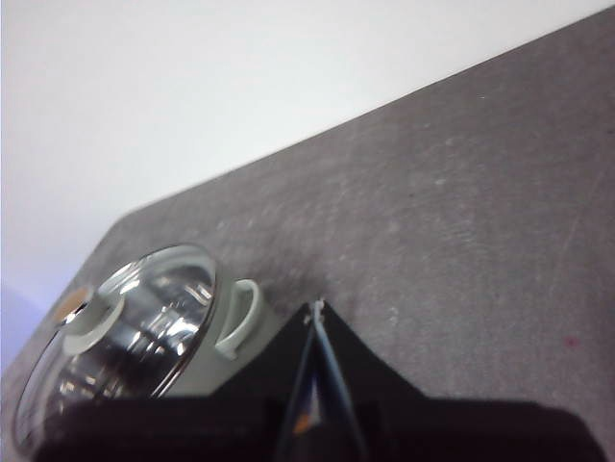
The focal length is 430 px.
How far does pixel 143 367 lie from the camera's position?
50.7 centimetres

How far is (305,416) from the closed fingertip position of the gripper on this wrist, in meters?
0.031

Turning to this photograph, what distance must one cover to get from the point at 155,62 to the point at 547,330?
77.8 centimetres

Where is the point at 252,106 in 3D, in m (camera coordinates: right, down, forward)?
(-0.123, -0.240, 0.846)

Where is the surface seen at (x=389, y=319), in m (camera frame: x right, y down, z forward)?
(0.077, 0.092, 0.445)

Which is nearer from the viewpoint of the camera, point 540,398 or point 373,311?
point 540,398

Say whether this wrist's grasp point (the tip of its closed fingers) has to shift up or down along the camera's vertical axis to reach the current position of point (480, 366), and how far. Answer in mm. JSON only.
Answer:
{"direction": "down", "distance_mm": 88}

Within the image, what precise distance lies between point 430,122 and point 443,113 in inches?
0.93

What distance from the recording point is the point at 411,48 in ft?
2.371

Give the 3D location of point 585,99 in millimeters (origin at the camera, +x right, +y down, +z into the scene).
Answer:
(324, -156, 521)

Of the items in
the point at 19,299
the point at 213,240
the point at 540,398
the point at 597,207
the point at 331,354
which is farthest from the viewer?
the point at 19,299

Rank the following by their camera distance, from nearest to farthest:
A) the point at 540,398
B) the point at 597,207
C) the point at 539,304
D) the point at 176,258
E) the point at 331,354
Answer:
1. the point at 331,354
2. the point at 540,398
3. the point at 539,304
4. the point at 597,207
5. the point at 176,258

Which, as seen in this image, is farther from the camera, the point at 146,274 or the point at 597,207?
the point at 146,274

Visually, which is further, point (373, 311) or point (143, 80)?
point (143, 80)

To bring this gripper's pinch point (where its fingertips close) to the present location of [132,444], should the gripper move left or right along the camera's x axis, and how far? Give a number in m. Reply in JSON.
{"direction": "left", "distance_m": 0.022}

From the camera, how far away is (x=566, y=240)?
40.3 centimetres

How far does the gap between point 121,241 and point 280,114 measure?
472 mm

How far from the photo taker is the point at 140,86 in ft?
2.799

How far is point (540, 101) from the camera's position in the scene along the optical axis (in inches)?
22.17

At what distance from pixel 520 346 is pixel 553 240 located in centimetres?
11.6

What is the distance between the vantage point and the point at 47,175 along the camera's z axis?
1.067m

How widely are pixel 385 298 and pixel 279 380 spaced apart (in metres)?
0.394

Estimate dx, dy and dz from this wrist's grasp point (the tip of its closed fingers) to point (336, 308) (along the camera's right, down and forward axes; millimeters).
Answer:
(25, 64, 360)

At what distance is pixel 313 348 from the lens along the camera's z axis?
0.358 ft

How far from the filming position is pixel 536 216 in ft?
1.443

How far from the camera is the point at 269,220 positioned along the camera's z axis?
0.709m

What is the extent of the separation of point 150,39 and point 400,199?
55.2 centimetres
